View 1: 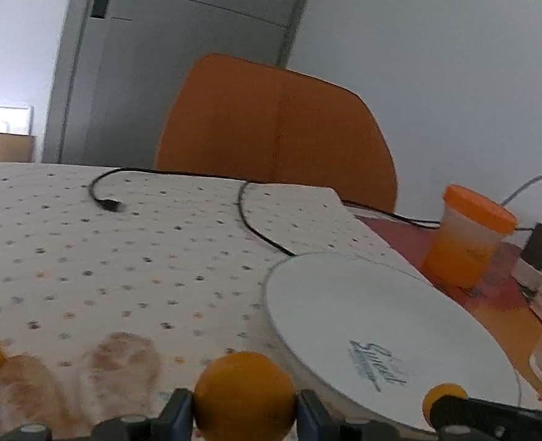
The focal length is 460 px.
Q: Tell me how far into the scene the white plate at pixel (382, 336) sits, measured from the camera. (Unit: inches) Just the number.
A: 13.9
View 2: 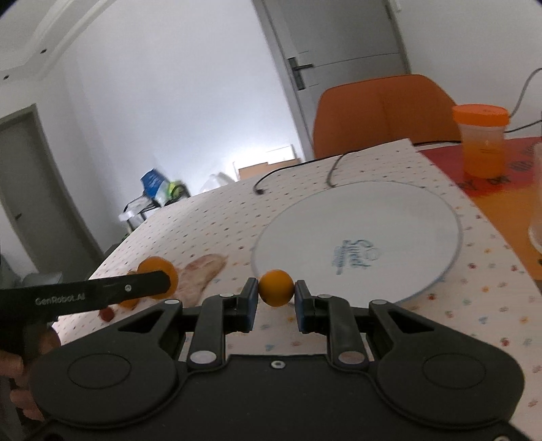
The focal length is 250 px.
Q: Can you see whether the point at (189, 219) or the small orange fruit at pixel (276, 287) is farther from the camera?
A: point at (189, 219)
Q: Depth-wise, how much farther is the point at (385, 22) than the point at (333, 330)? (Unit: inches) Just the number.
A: 42.1
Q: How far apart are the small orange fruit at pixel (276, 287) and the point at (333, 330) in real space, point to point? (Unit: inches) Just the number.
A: 2.3
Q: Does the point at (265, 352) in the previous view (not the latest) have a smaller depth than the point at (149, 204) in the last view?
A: yes
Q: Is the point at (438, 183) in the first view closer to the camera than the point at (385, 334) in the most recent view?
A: no
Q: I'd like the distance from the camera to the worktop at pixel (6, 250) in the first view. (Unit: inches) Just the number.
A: 12.3
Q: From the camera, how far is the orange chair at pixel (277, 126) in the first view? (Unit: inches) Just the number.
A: 32.8
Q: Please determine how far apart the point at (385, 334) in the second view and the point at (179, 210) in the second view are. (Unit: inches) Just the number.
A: 23.3
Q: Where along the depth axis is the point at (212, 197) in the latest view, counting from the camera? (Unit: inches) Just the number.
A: 22.7
